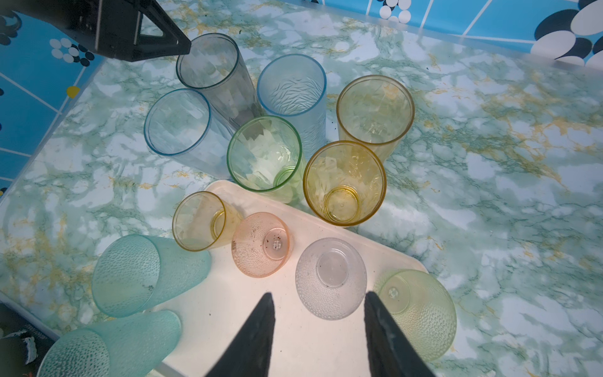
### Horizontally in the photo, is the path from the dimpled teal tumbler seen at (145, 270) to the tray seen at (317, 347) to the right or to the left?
Right

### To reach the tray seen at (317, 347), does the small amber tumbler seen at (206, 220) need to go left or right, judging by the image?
Right

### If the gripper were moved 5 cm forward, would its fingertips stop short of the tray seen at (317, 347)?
Yes

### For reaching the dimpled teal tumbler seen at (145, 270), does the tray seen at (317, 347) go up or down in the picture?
Up

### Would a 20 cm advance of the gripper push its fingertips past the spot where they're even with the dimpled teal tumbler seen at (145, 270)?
Yes

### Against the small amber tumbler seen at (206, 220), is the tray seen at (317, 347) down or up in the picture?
Down

